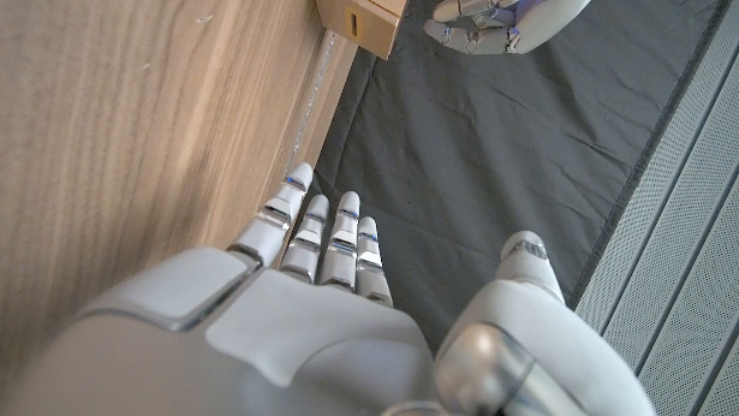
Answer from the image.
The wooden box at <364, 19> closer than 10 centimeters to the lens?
No.

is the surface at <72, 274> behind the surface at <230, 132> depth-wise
No.

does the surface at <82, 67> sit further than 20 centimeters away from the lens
No.

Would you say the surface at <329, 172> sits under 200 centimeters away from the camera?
Yes.

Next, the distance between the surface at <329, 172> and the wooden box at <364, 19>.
43.7 centimeters.

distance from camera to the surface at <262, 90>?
24.4 centimeters.

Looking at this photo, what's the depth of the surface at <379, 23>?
27.2 centimeters.

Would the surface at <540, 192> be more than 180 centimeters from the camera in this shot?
No.

